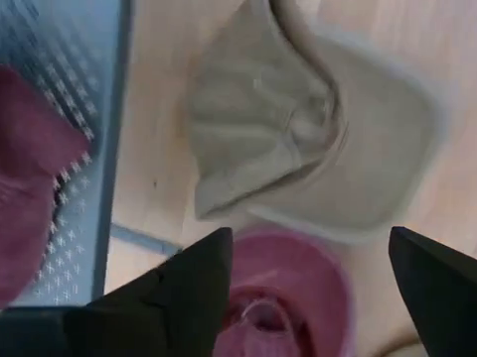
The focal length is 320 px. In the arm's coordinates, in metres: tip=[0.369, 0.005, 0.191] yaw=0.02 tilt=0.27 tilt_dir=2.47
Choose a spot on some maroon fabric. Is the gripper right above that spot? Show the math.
Maroon fabric: at (20, 143)
Where the gripper would land: (335, 165)
Error right in the image ~ -0.151 m
Error up in the image ~ 0.030 m
Image right, in the arm's axes = (cos(yaw), sin(yaw)) = (cos(0.02), sin(0.02)) = (1.000, 0.020)
Image up, in the arm's axes = (-sin(yaw), cos(yaw)) = (-0.020, 1.000)
Move = error right * image right + error up * image up = -0.151 * (1.000, 0.020) + 0.030 * (-0.020, 1.000) = (-0.152, 0.027) m
New position = tip + move = (0.369, 0.005) + (-0.152, 0.027) = (0.217, 0.032) m
Distance to move = sqrt((-0.152)**2 + 0.027**2) = 0.154 m
Lined up (within 0.02 m)? 0.154 >= 0.02, so no
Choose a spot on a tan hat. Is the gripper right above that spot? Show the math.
Tan hat: at (315, 123)
Where the gripper would land: (335, 165)
Error right in the image ~ -0.018 m
Error up in the image ~ 0.038 m
Image right, in the arm's axes = (cos(yaw), sin(yaw)) = (cos(0.02), sin(0.02)) = (1.000, 0.020)
Image up, in the arm's axes = (-sin(yaw), cos(yaw)) = (-0.020, 1.000)
Move = error right * image right + error up * image up = -0.018 * (1.000, 0.020) + 0.038 * (-0.020, 1.000) = (-0.019, 0.038) m
New position = tip + move = (0.369, 0.005) + (-0.019, 0.038) = (0.350, 0.043) m
Distance to move = sqrt((-0.019)**2 + 0.038**2) = 0.042 m
Lined up (within 0.02 m)? 0.042 >= 0.02, so no
